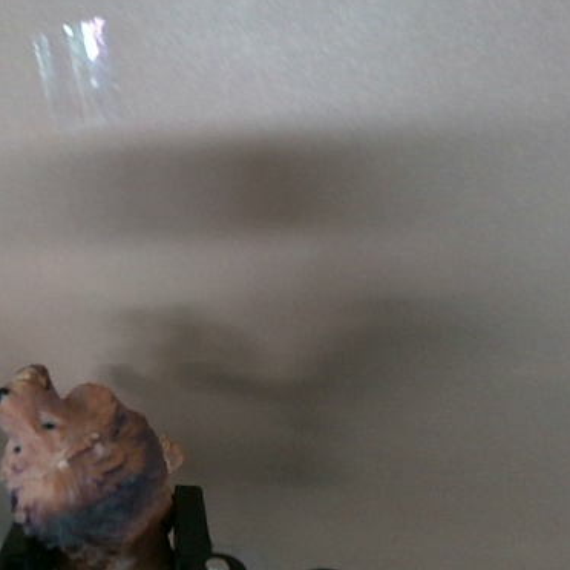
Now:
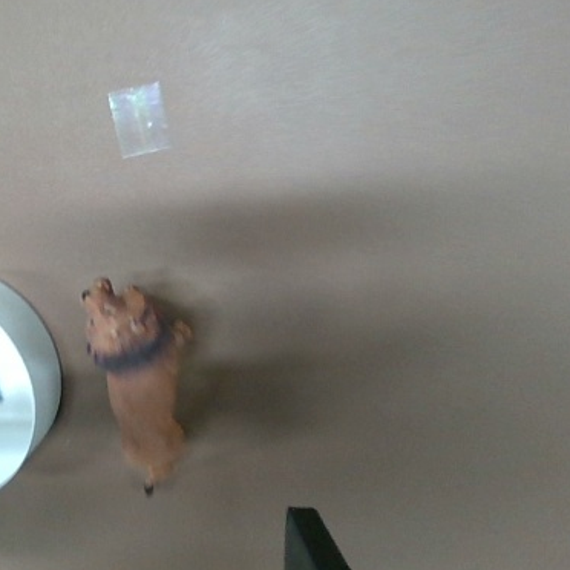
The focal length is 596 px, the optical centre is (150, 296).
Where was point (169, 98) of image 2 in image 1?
[121, 44]
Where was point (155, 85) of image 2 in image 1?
[101, 22]
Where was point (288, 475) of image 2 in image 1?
[279, 569]
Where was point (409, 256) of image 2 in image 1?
[467, 290]
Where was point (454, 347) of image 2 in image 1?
[520, 417]
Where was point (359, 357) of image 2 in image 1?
[384, 424]
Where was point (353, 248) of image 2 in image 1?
[385, 275]
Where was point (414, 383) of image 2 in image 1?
[459, 462]
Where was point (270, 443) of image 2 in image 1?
[256, 528]
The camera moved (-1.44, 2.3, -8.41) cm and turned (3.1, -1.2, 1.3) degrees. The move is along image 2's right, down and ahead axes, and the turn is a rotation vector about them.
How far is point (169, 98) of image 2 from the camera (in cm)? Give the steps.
Same point in image 1: (121, 44)
Lens distortion: small
Without the rotation = (121, 44) rotated by (-3.1, 1.2, -1.3) degrees = (129, 82)
Disparity in x = 129 − 169 = -40 px
Pixels from centre = 129 − 150 = -21 px
Depth = (focal length × move right − pixels from centre × move ahead) ÷ disparity = (596 × (-1.44) − (-21) × (-8.41)) ÷ (-40) = (-858.24 − 176.61) ÷ (-40) = -1034.85 ÷ (-40) = 25.9 cm
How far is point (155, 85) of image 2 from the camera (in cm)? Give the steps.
Same point in image 1: (101, 22)
Lens distortion: small
Without the rotation = (101, 22) rotated by (-3.1, 1.2, -1.3) degrees = (109, 62)
Disparity in x = 109 − 155 = -46 px
Pixels from centre = 109 − 150 = -41 px
Depth = (focal length × move right − pixels from centre × move ahead) ÷ disparity = (596 × (-1.44) − (-41) × (-8.41)) ÷ (-46) = (-858.24 − 344.81) ÷ (-46) = -1203.05 ÷ (-46) = 26.2 cm
